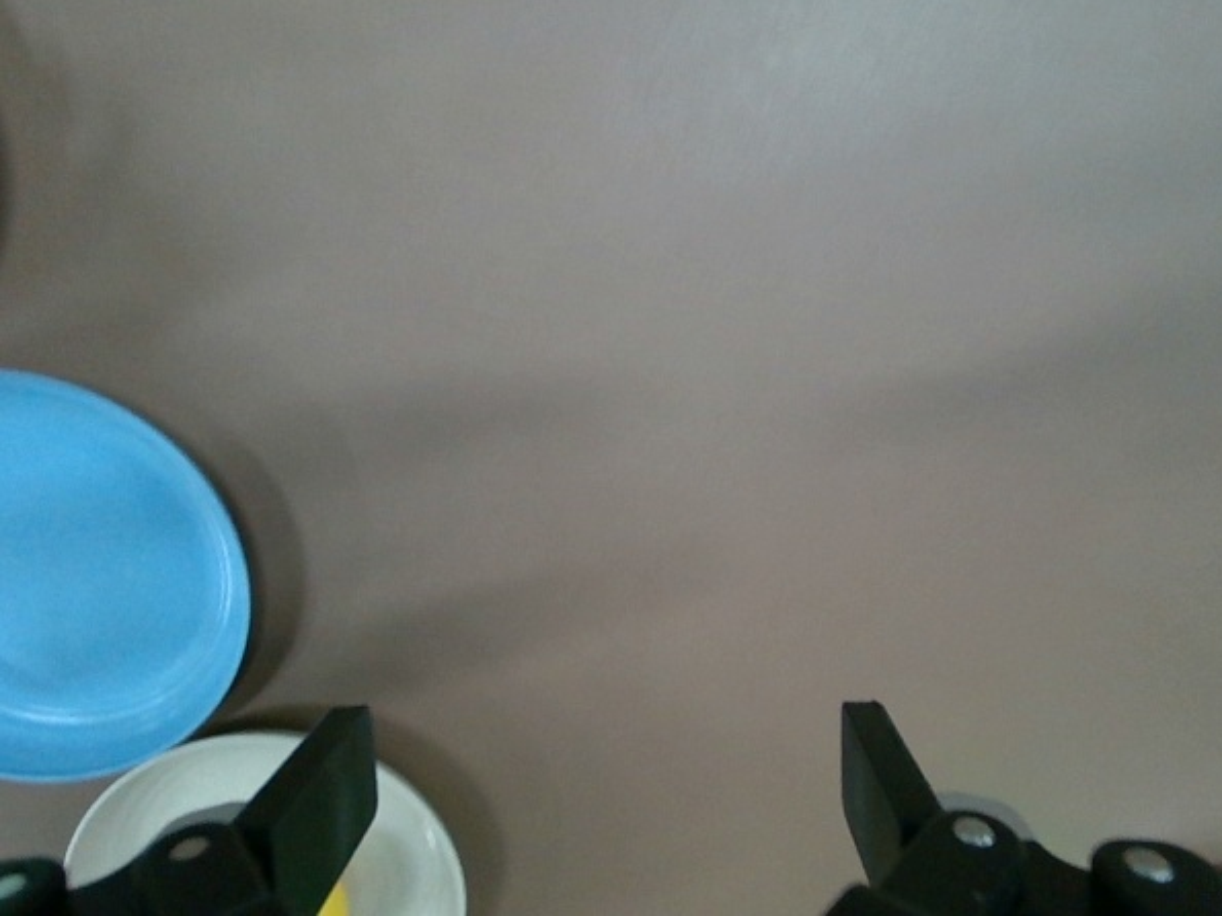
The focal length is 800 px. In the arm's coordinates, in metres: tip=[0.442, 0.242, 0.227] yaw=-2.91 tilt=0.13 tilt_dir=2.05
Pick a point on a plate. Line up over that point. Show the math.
Plate: at (126, 588)
Where the gripper would land: (619, 448)
Gap right in the picture ≈ -0.235 m
Gap up in the picture ≈ -0.064 m
Picture right, in the arm's axes = (cos(yaw), sin(yaw)) = (cos(-2.91), sin(-2.91)) = (-0.973, -0.230)
Picture up, in the arm's axes = (-sin(yaw), cos(yaw)) = (0.230, -0.973)
Move = gap right * picture right + gap up * picture up = -0.235 * (-0.973, -0.230) + (-0.064) * (0.230, -0.973) = (0.214, 0.116) m
New position = tip + move = (0.442, 0.242) + (0.214, 0.116) = (0.656, 0.358) m
Length of the move = sqrt(0.214^2 + 0.116^2) = 0.243 m
Already lined up (within 0.02 m)? 0.243 >= 0.02, so no
